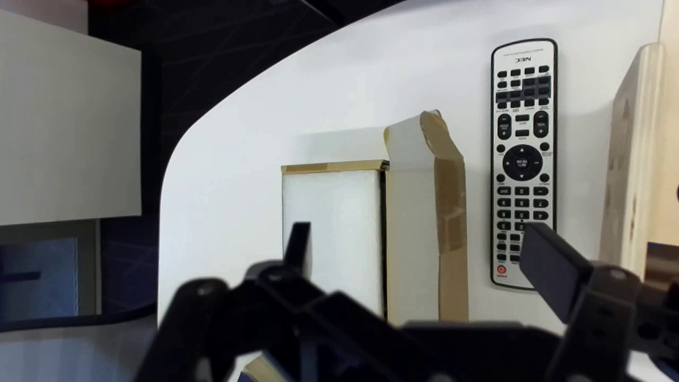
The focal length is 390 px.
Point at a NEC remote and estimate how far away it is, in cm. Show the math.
Location: (523, 164)
Opposite edges: (522, 288), (524, 40)
Size in the image = sqrt((524 - 522)^2 + (288 - 40)^2) = 248 px
Actual size ≈ 20.5 cm
Depth = focal length * actual size / size in the image = 390 * 20.5 / 248 = 32.2 cm
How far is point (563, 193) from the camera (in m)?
0.32
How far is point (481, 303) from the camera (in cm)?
35.8
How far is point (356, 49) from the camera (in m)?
0.41
